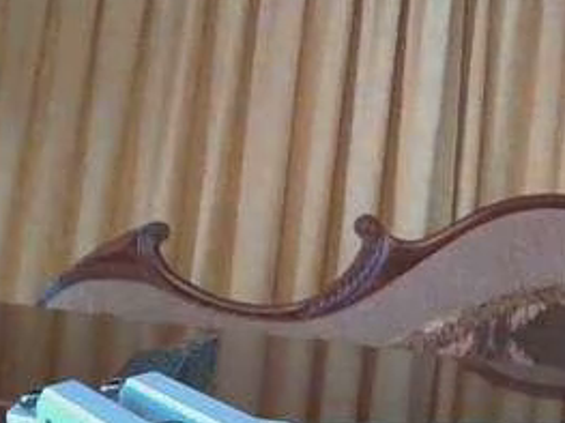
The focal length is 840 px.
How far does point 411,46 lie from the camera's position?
2.687 metres

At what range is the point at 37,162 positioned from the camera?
9.547ft

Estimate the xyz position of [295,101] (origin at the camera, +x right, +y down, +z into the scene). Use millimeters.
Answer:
(46, -363, 2775)

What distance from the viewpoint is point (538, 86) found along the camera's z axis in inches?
106.11

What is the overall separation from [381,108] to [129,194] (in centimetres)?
88.1

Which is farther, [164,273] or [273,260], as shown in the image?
[273,260]

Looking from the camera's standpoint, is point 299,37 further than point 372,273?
Yes

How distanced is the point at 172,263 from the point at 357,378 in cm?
202.2

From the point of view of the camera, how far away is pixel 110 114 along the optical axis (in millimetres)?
2872

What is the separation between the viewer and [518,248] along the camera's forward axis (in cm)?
209.3

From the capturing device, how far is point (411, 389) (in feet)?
2.544

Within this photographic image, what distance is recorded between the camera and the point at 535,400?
77.3 cm

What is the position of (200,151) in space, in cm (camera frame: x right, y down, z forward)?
(-26.4, -20.2, 282.8)

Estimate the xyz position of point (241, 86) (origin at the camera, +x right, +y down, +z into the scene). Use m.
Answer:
(-0.131, -0.415, 2.803)

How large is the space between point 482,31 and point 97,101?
130.1 centimetres

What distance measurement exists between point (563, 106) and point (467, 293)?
91.3 cm

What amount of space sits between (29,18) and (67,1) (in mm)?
144

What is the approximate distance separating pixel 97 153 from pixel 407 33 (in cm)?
110.0

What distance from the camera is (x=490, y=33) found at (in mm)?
2691

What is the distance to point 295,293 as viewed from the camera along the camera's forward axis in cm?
273.7
